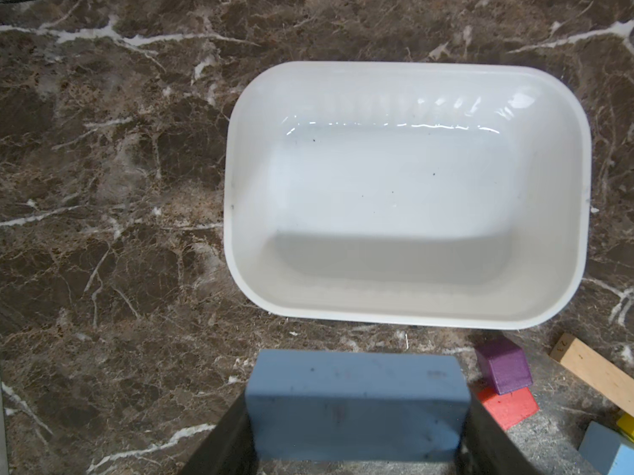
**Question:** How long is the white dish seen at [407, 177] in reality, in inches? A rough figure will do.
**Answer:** 10 in

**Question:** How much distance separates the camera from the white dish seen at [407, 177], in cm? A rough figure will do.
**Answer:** 25 cm

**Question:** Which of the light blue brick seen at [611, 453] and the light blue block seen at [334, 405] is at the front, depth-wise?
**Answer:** the light blue block

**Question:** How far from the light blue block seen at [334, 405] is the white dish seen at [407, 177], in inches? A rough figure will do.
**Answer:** 8 in

